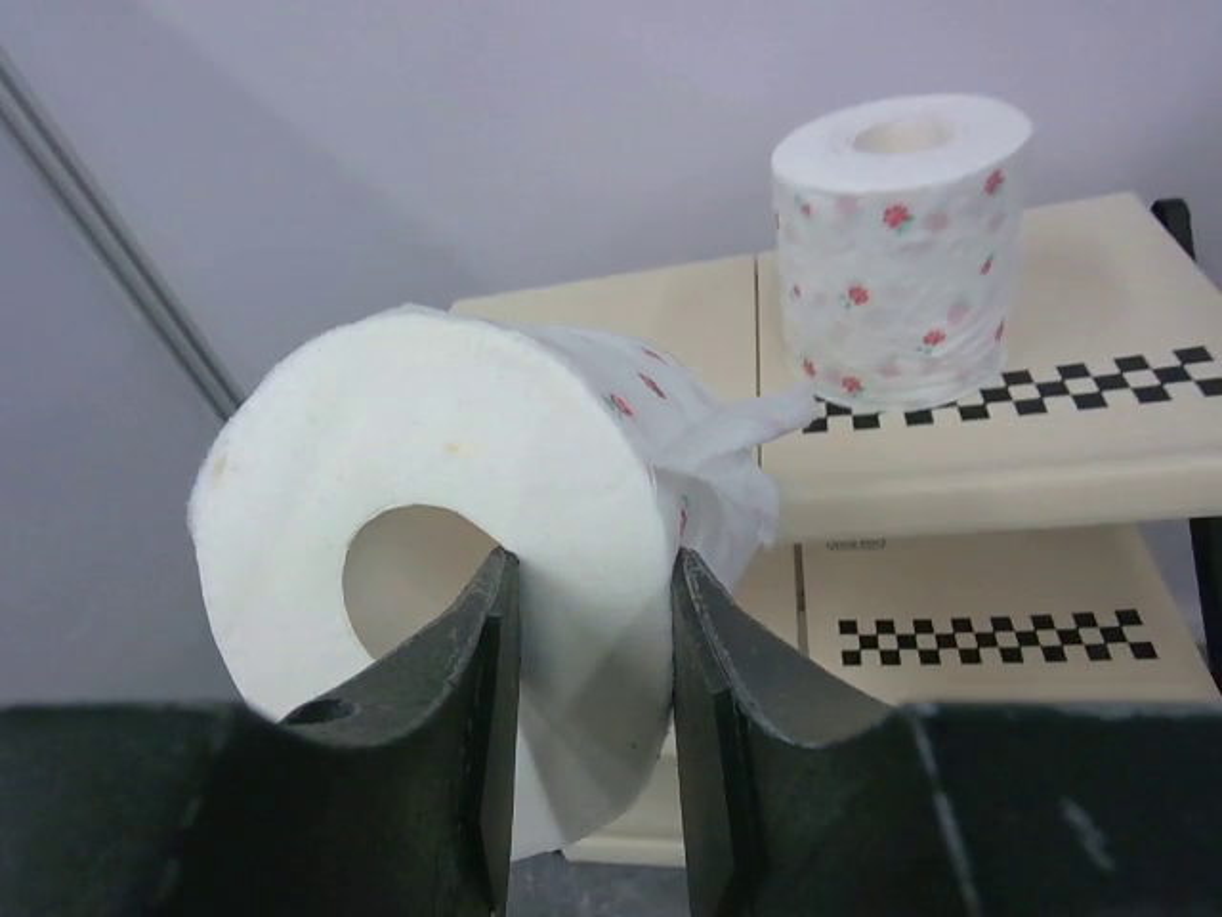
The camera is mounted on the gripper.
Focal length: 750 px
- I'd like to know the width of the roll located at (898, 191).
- Approximately 101 millimetres
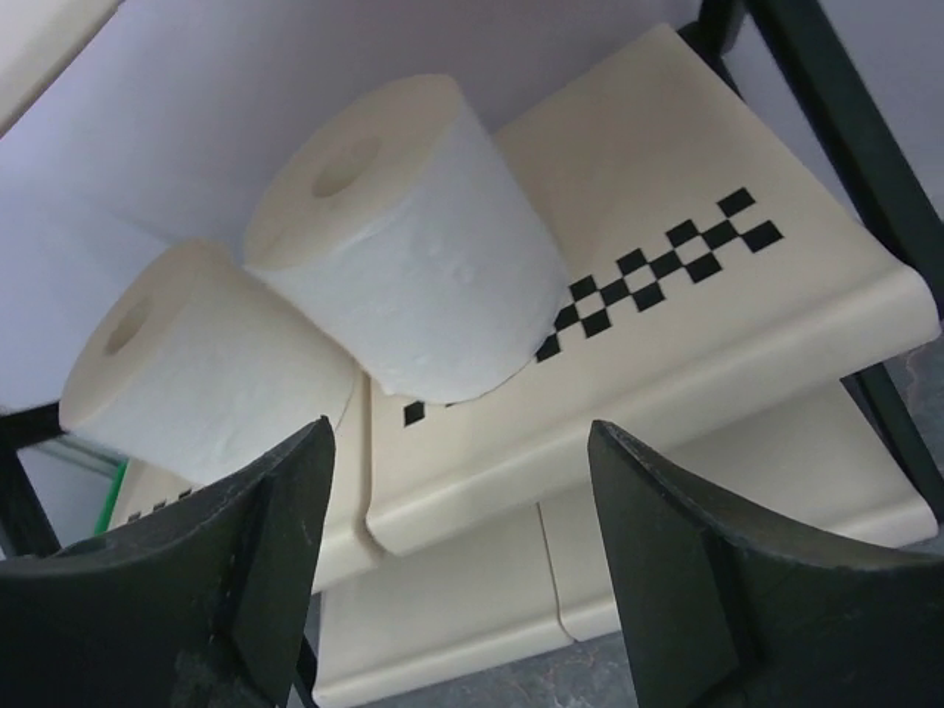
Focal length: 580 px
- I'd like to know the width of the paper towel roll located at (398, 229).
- Approximately 100 millimetres
